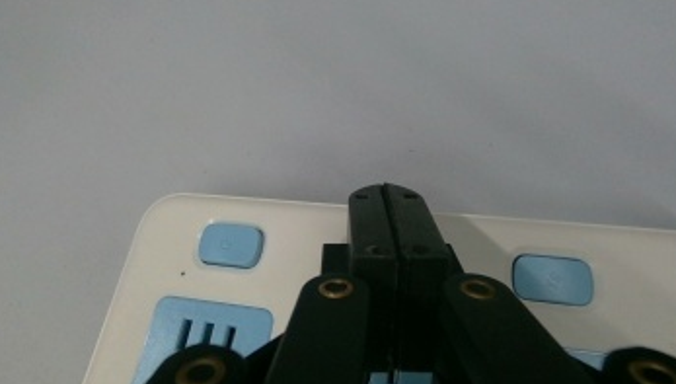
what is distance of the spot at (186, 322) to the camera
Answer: 0.113 m.
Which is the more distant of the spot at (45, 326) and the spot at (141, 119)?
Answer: The spot at (141, 119).
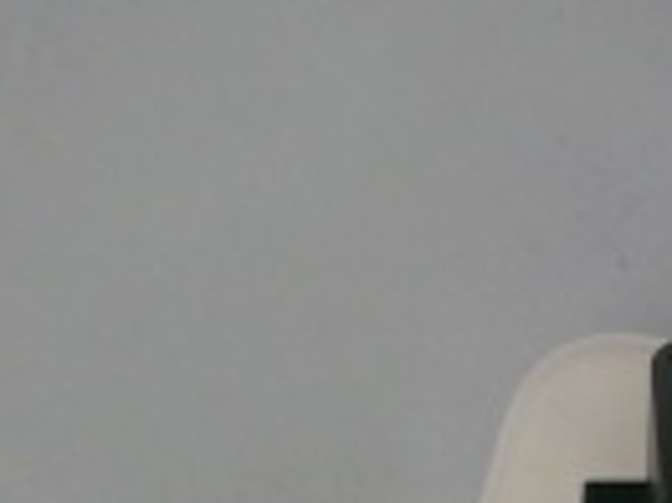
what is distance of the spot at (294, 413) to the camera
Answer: 0.171 m.
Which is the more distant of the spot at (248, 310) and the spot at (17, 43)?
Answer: The spot at (17, 43).
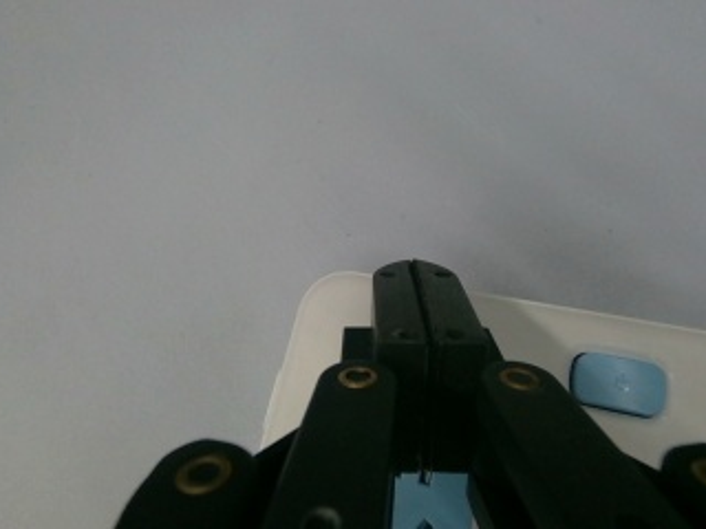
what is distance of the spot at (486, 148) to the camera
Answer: 0.157 m.
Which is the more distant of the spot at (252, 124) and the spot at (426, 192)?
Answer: The spot at (252, 124).
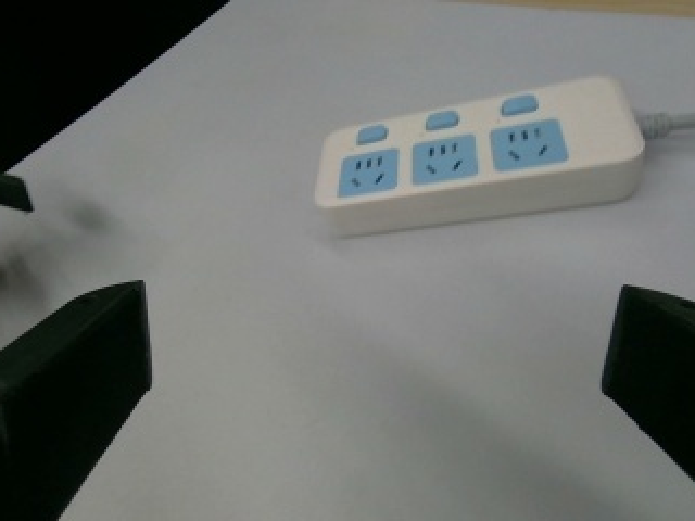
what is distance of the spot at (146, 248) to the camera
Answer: 0.339 m.
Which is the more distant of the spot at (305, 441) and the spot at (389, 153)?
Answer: The spot at (389, 153).
